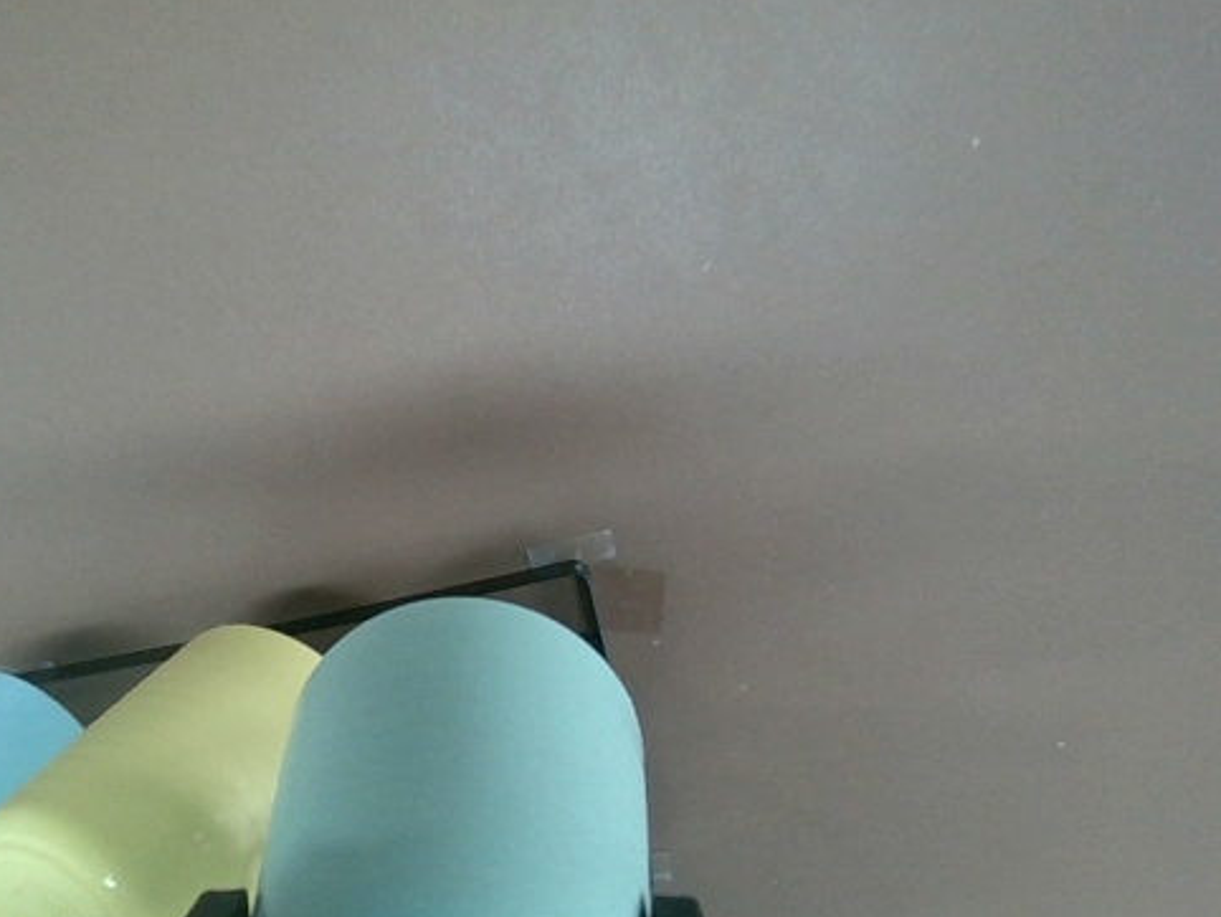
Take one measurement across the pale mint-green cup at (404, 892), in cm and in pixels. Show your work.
Real span ≈ 5.8 cm
Endpoints: (262, 892), (647, 892)
Span in pixels = 647 − 262 = 385 px
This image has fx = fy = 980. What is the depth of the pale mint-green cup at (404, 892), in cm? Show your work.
Distance from the camera = focal length × real span / span in pixels = 980 × 5.8 / 385 = 14.8 cm
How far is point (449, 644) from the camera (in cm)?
18.1
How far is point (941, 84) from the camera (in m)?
0.297
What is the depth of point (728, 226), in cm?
31.1
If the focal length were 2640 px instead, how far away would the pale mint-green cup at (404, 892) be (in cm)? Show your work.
Distance from the camera = focal length × real span / span in pixels = 2640 × 5.8 / 385 = 39.8 cm
